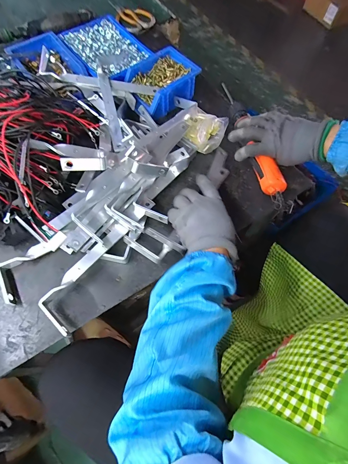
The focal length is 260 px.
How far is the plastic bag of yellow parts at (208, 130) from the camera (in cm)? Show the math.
Edge pixels: (184, 118), (225, 133)
True span ~ 9.1 cm
Span in the image = sqrt((225 - 184)**2 + (133 - 118)**2) = 44 px
Depth = focal length * true span / span in the image = 260 * 9.1 / 44 = 53.8 cm
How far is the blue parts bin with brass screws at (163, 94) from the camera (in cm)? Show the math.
Edge pixels: (137, 101), (195, 64)
True span ~ 15.2 cm
Span in the image = sqrt((195 - 137)**2 + (101 - 64)**2) = 69 px
Depth = focal length * true span / span in the image = 260 * 15.2 / 69 = 57.3 cm
